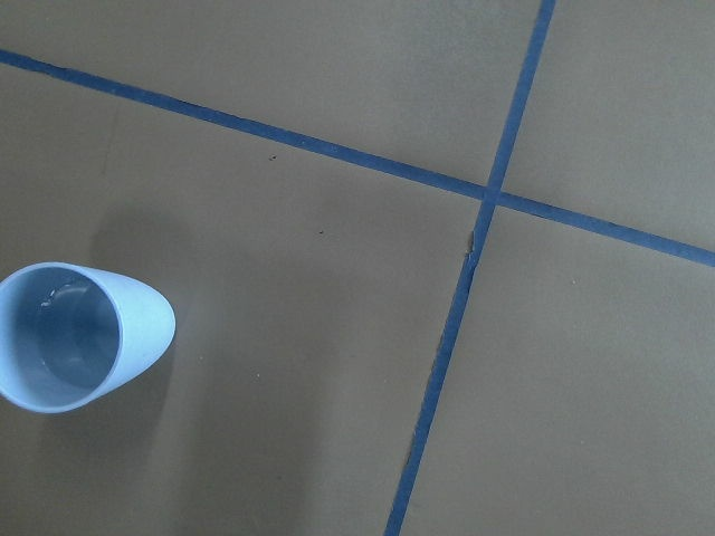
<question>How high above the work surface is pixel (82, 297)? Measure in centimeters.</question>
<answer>3.4cm</answer>
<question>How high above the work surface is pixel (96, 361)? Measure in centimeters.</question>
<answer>2.8cm</answer>
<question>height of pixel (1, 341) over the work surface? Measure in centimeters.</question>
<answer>9.4cm</answer>
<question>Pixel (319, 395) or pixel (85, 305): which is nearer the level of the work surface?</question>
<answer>pixel (319, 395)</answer>
